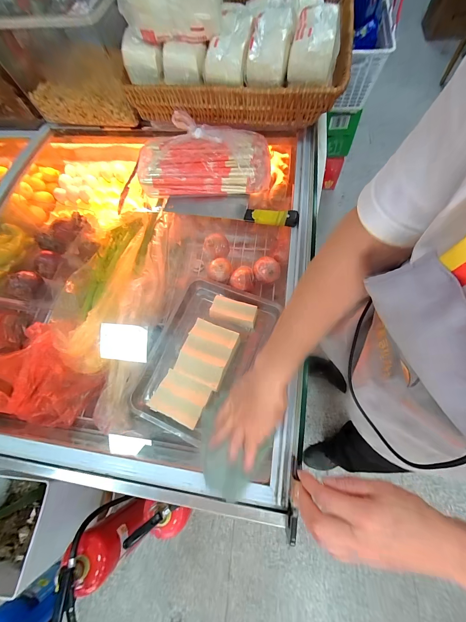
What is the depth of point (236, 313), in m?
0.64
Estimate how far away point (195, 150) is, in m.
0.48
